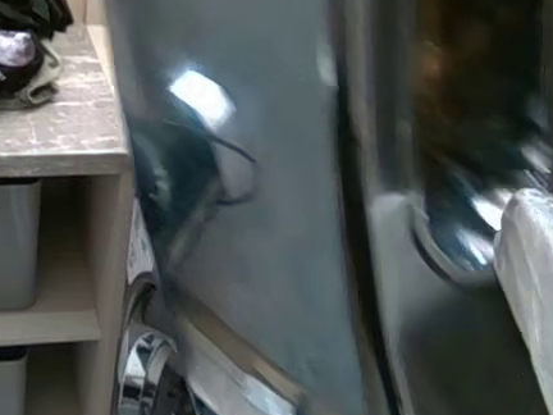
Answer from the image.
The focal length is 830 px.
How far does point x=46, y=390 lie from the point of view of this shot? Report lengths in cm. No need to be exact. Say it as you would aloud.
one hundred eighty-five centimetres
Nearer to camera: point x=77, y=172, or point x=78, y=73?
point x=77, y=172
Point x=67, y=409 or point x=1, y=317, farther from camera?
point x=67, y=409
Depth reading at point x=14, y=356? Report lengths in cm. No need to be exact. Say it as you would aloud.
one hundred fifty-six centimetres
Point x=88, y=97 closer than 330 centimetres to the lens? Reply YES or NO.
YES
